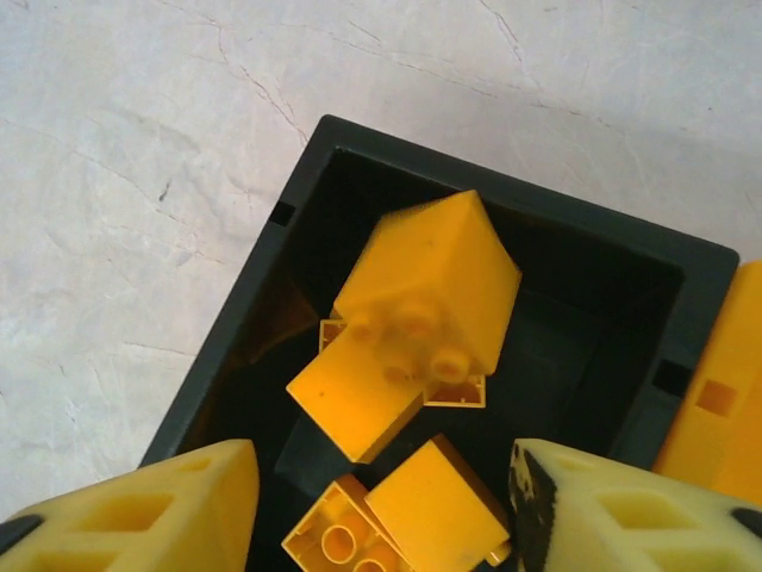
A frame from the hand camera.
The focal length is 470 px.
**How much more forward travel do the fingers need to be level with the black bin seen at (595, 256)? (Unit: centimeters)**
5.3 cm

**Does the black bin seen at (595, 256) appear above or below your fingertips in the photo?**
above

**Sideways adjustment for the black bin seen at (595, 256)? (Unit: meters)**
right 0.060 m

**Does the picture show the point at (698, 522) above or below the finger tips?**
below

